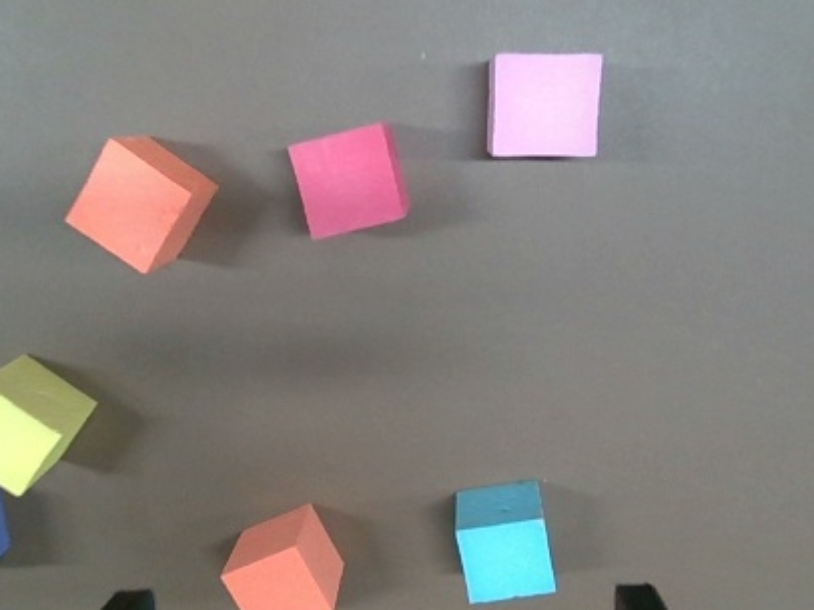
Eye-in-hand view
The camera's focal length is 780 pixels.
Which side of the yellow cube at x=23, y=416 would I tap, left or right as seen in the image, to move it farther from the pink cube at x=347, y=171? Answer: right
Splitting the image with a vertical line between the pink cube at x=347, y=171 and the yellow cube at x=23, y=416, is the yellow cube at x=23, y=416 in the right or left part? Answer: left
